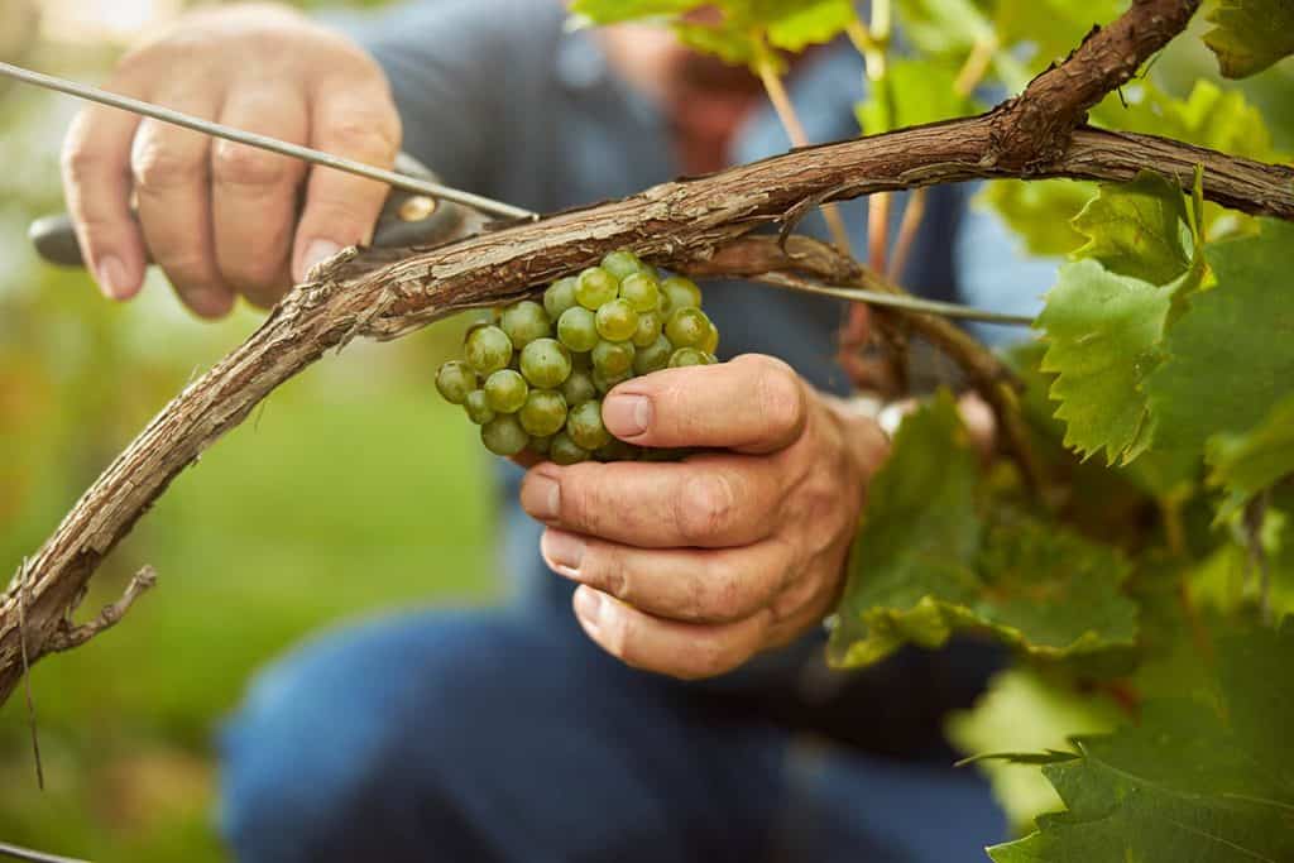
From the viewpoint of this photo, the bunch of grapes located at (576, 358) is 47.6 centimetres away.
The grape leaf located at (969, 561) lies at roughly 57.0 centimetres from the camera.
